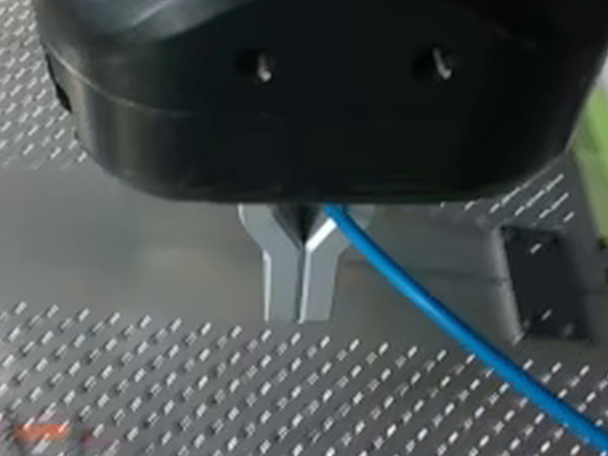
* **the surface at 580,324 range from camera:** 58.7 cm.
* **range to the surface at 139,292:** 52.4 cm.
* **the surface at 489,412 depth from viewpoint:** 52.6 cm.
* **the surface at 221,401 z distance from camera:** 49.0 cm.
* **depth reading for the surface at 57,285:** 51.5 cm.
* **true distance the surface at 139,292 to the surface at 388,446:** 18.7 cm.
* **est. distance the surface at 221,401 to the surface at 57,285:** 13.3 cm.
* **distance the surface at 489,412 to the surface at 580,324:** 10.9 cm.
